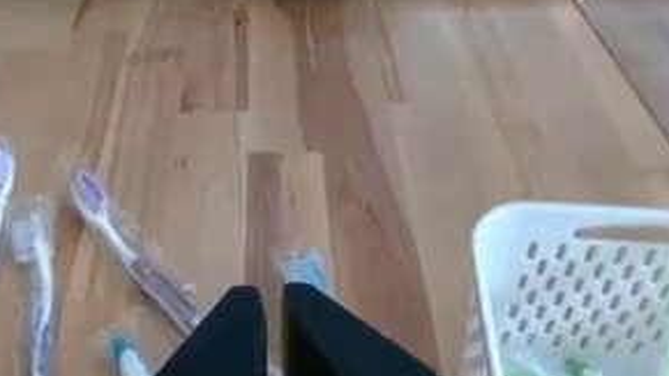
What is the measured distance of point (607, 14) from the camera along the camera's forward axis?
0.57m

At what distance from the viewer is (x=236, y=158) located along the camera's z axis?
1.431 ft

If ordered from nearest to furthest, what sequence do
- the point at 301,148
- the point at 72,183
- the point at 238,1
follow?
1. the point at 72,183
2. the point at 301,148
3. the point at 238,1

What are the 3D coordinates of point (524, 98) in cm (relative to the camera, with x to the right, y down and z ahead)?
(11.7, -5.7, 49.9)

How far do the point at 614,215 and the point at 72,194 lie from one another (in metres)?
0.27

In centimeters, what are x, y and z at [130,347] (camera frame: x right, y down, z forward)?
(-9.3, 7.3, 33.1)

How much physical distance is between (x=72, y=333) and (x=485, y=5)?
1.301 ft

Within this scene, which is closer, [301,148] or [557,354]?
[557,354]

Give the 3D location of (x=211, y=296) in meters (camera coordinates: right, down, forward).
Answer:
(-0.061, 0.053, 0.360)

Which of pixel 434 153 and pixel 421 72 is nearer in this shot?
pixel 434 153

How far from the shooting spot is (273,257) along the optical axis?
38.3 cm

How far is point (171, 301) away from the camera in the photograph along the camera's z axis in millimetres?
356

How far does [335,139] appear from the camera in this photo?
0.46 m

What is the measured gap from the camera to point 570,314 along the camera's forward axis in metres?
0.33

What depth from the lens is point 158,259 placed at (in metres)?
0.37

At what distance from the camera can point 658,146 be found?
47.2cm

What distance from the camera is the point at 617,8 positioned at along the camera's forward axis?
56.9 centimetres

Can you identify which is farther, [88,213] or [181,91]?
[181,91]

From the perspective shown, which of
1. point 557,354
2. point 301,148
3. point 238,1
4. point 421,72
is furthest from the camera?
point 238,1

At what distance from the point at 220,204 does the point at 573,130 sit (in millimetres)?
220

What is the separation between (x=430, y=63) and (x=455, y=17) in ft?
0.21

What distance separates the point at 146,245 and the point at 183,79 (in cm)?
15.1

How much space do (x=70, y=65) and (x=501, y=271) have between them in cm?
32.9
